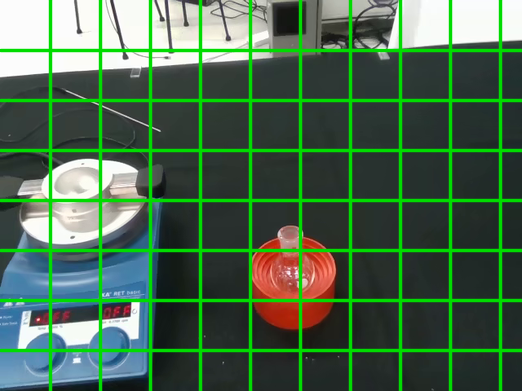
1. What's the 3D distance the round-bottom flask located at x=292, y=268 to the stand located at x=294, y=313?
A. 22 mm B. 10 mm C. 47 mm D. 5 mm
C. 47 mm
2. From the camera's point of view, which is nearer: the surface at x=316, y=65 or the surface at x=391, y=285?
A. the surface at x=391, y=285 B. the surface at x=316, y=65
A. the surface at x=391, y=285
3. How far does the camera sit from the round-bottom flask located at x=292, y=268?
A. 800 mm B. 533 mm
B. 533 mm
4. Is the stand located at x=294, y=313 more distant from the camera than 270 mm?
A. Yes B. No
A. Yes
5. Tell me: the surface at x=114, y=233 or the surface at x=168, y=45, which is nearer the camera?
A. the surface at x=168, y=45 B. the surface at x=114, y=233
B. the surface at x=114, y=233
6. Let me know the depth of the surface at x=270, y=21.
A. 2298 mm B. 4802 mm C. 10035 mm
A. 2298 mm
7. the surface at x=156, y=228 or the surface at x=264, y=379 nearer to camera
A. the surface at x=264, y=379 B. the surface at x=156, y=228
A. the surface at x=264, y=379
